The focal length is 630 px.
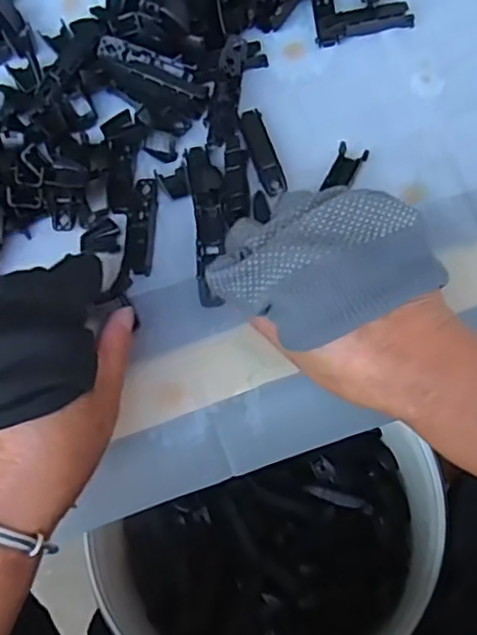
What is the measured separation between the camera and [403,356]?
28.5 centimetres

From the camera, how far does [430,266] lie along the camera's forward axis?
0.31 meters

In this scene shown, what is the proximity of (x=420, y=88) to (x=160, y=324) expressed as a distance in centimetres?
22.5

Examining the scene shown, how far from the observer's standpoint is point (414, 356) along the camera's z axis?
0.28 meters

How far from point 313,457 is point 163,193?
0.33 metres

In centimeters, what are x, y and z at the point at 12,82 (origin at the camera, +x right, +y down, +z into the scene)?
(-14.8, -15.6, 42.8)

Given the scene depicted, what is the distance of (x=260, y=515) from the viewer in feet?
1.91

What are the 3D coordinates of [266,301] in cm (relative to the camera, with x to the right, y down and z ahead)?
(1.4, -0.8, 31.0)

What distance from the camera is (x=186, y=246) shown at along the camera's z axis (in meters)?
0.38

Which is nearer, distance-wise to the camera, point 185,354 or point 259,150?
point 185,354

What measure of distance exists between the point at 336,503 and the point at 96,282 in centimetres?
36.7

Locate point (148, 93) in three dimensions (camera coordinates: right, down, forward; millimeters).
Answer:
(-57, -143, 406)

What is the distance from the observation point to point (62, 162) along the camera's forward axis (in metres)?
0.40

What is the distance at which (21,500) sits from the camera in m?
0.26

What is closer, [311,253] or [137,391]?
[311,253]

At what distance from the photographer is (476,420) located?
0.28 metres

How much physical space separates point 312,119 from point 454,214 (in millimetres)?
111

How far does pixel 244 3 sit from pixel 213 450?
290 mm

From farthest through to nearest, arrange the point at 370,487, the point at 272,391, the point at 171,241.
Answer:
the point at 370,487 > the point at 171,241 > the point at 272,391

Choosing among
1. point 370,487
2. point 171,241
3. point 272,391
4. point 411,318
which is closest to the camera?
point 411,318

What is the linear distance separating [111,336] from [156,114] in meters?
0.17

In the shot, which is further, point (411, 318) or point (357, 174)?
point (357, 174)

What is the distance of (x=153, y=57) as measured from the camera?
0.41 metres
